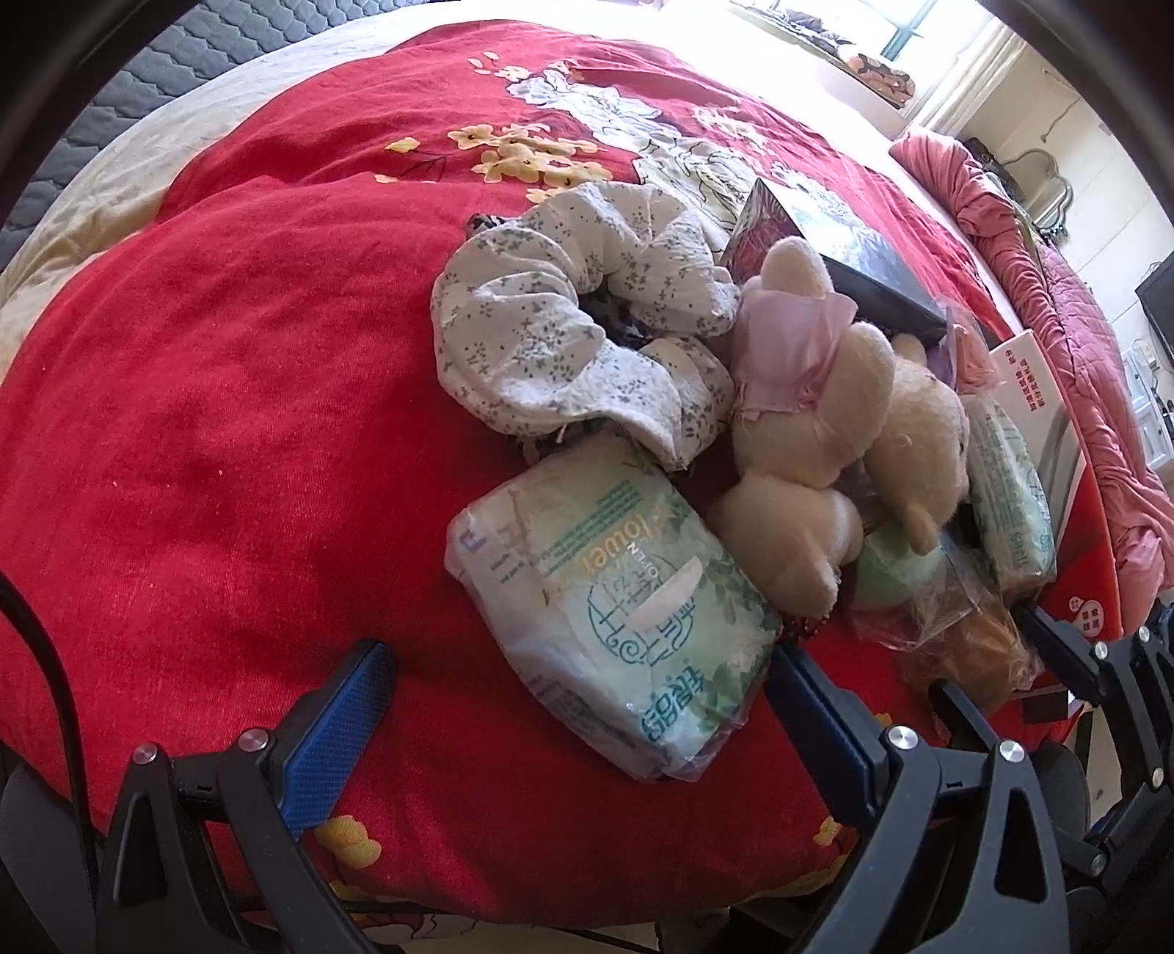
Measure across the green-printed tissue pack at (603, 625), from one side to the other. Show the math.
Physical size ≈ 5.5 cm
Edges: (526, 685), (716, 538)
Apparent size = √((716 − 526)² + (685 − 538)²) = 240 px
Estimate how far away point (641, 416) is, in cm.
9.1
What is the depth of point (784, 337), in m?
0.096
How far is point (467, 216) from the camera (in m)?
0.148
